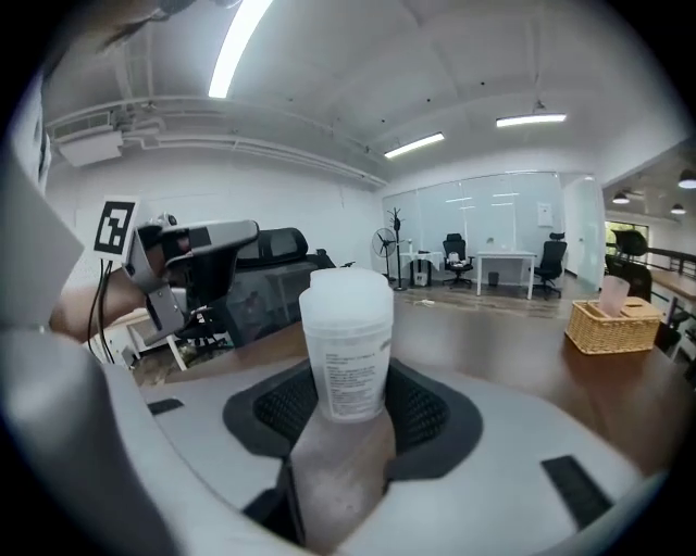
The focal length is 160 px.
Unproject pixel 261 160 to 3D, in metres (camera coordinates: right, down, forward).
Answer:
(-1.585, -2.071, 2.284)

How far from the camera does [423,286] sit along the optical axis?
11.309 feet

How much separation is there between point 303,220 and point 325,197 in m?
0.821

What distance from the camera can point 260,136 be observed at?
6.511 feet

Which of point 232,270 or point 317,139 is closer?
point 232,270

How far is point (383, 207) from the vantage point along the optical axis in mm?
4320

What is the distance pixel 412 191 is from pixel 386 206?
0.830 metres

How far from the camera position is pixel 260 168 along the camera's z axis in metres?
2.300

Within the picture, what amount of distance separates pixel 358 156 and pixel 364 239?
2128 mm

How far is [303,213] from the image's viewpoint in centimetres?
297.7

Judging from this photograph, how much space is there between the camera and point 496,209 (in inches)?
98.89

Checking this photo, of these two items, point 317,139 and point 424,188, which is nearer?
point 317,139

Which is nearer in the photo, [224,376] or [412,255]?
[224,376]

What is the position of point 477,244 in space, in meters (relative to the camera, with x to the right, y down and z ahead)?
(2.638, -0.710, 2.929)

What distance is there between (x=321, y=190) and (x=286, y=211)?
982mm

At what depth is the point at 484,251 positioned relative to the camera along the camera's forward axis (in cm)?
267.6

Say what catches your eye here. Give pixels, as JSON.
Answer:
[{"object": "white cotton swab container", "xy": [348, 353]}]

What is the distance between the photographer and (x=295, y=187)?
9.187 ft
